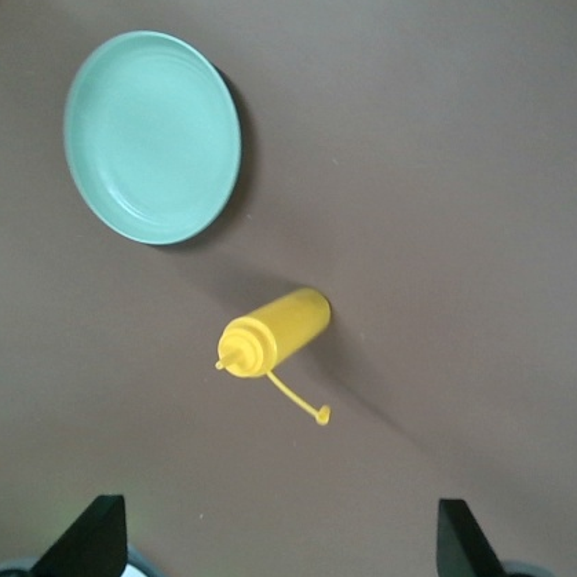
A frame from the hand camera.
Counting only the direction the gripper points, the yellow squeeze bottle near (x=265, y=338) is ahead of the jaw tips by 0.241 m.
To center the yellow squeeze bottle near (x=265, y=338) on the tool axis, the gripper moves 0.029 m left and 0.016 m up.
